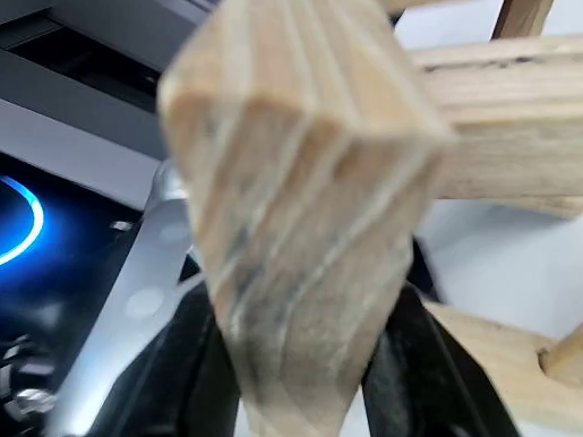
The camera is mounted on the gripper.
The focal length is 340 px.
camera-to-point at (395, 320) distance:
2.5 in
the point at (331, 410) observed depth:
3.0 in
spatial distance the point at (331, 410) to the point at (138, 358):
1.7 in
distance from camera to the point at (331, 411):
3.1 in
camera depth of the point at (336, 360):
2.6 in
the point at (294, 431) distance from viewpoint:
3.4 in
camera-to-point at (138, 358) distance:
2.4 in
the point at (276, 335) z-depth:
2.5 in
